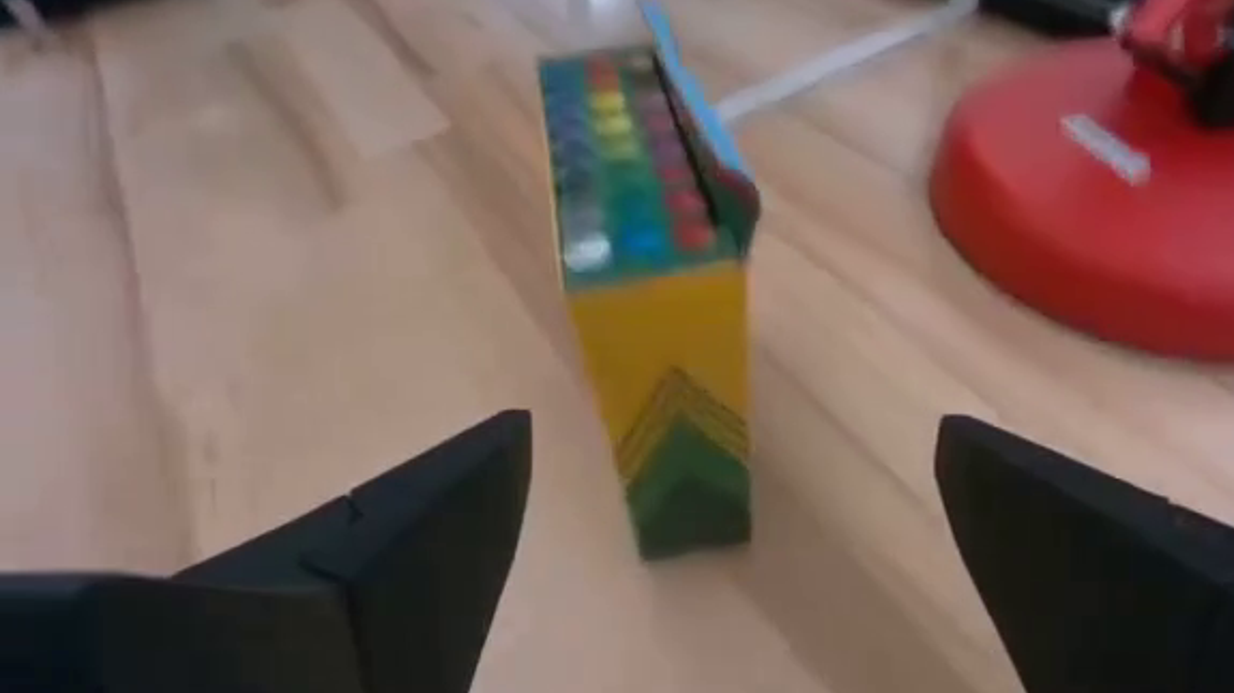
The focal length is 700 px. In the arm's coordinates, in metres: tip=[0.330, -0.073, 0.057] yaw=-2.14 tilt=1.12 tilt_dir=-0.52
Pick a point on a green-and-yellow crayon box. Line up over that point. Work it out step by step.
Green-and-yellow crayon box: pixel (653, 271)
Where the gripper would land: (758, 613)
Error right in the image ≈ -0.012 m
Error up in the image ≈ 0.014 m
Image right, in the arm's axes = (cos(yaw), sin(yaw)) = (cos(-2.14), sin(-2.14)) = (-0.539, -0.842)
Image up, in the arm's axes = (-sin(yaw), cos(yaw)) = (0.842, -0.539)
Move = error right · image right + error up · image up = -0.012 · (-0.539, -0.842) + 0.014 · (0.842, -0.539) = (0.018, 0.003) m
Target = tip + move = (0.330, -0.073) + (0.018, 0.003) = (0.348, -0.070) m
Length of the move = √(0.018² + 0.003²) = 0.018 m
Lined up to begin with (within 0.02 m)? 0.018 < 0.02, so yes
